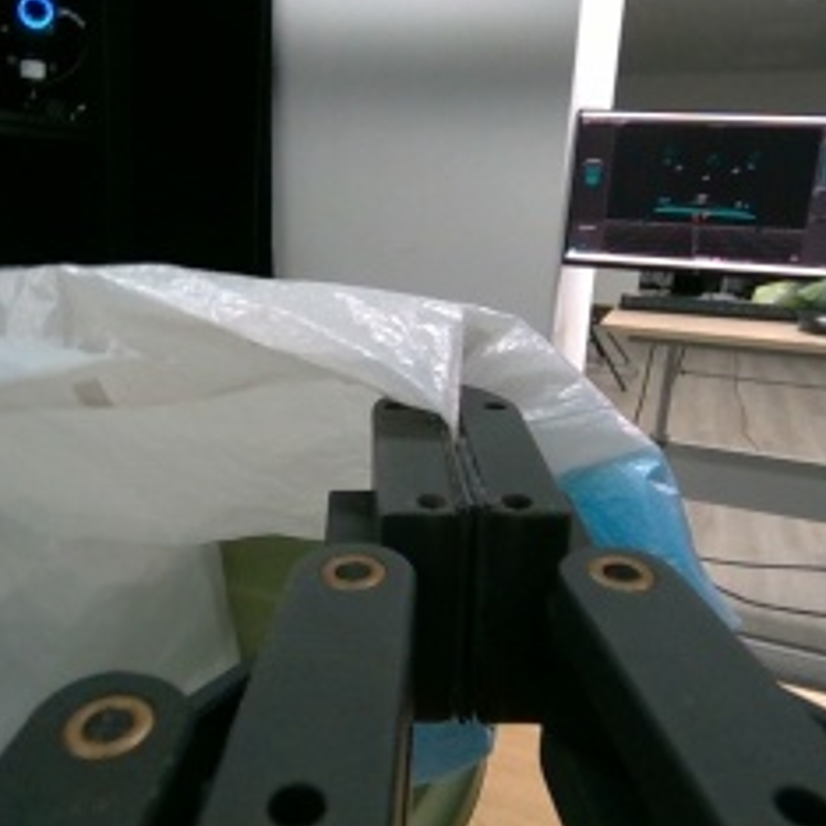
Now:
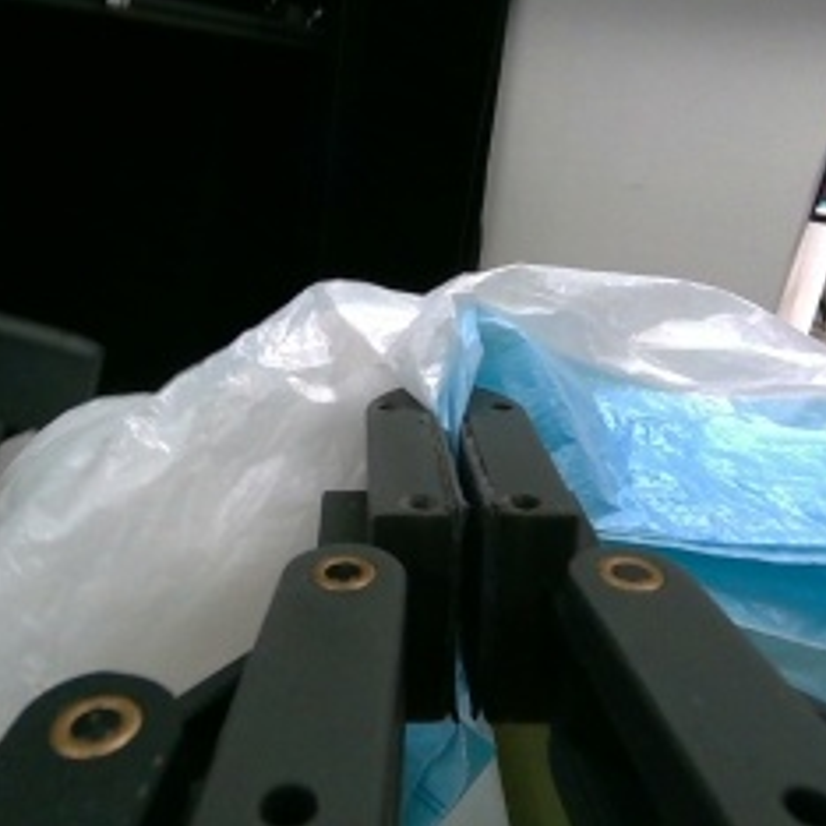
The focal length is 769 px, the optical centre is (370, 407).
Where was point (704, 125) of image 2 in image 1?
[460, 190]
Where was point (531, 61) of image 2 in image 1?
[299, 144]
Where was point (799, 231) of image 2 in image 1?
[556, 275]
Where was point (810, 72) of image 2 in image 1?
[539, 139]
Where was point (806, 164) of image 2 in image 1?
[551, 216]
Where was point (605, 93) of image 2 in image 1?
[370, 168]
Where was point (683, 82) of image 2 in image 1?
[436, 154]
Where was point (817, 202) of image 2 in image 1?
[566, 249]
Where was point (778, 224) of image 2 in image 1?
[537, 270]
